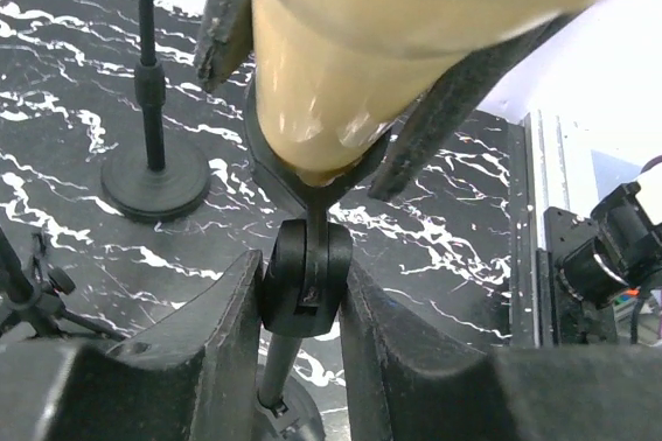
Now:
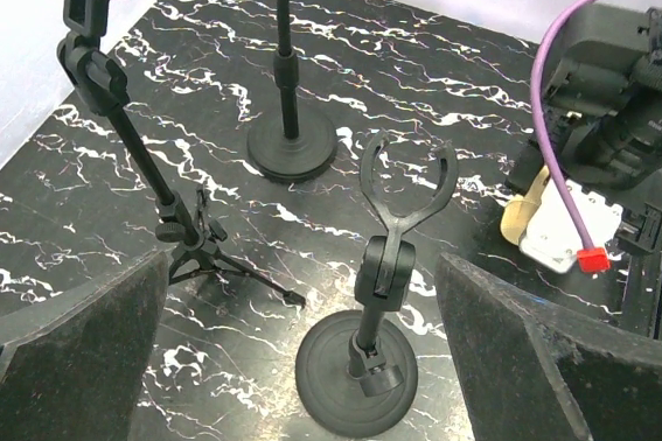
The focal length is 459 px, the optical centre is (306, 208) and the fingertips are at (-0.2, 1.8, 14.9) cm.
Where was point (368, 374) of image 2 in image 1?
[281, 438]
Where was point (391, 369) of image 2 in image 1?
[308, 424]
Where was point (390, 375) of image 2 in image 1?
[307, 432]
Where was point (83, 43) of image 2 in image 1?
out of view
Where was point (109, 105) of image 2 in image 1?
out of view
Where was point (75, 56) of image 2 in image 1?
out of view
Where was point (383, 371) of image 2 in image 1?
[298, 430]
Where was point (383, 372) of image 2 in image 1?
[298, 432]
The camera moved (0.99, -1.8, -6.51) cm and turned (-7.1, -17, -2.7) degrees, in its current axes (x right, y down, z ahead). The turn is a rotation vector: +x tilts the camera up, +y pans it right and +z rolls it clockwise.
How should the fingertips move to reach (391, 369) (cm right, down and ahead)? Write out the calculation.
In image 1: (308, 424)
Lens distortion: small
Corrected for the turn = (308, 424) rotated by (7.1, 17, 2.7) degrees = (436, 368)
Parallax in x = 436 - 391 = 45 px
Pixels from centre = 436 - 306 = 130 px
Depth = (focal length * move right - pixels from centre * move ahead) / parallax = (459 * 0.99 - 130 * (-6.51)) / 45 = (454.41 - (-846.3)) / 45 = 1300.71 / 45 = 28.9 cm
Right of the camera = (x - centre x) * depth / focal length = (391 - 306) * 28.9 / 459 = 5.4 cm
Down from the camera = (y - centre y) * depth / focal length = (369 - 208) * 28.9 / 459 = 10.1 cm
Offset = (right, down, depth) - fingertips = (5.4, 10.1, 28.9) - (-0.2, 1.8, 14.9) = (5.6, 8.3, 14.0) cm
Would the fingertips close on that exact spot? no
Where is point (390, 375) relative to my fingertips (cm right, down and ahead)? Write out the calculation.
In image 1: (307, 432)
Lens distortion: small
Corrected for the turn = (307, 432) rotated by (7.1, 17, 2.7) degrees = (434, 376)
Parallax in x = 434 - 390 = 44 px
Pixels from centre = 434 - 306 = 128 px
Depth = (focal length * move right - pixels from centre * move ahead) / parallax = (459 * 0.99 - 128 * (-6.51)) / 44 = (454.41 - (-833.28)) / 44 = 1287.69 / 44 = 29.3 cm
Right of the camera = (x - centre x) * depth / focal length = (390 - 306) * 29.3 / 459 = 5.4 cm
Down from the camera = (y - centre y) * depth / focal length = (375 - 208) * 29.3 / 459 = 10.7 cm
Offset = (right, down, depth) - fingertips = (5.4, 10.7, 29.3) - (-0.2, 1.8, 14.9) = (5.6, 8.9, 14.4) cm
Would the fingertips close on that exact spot? no
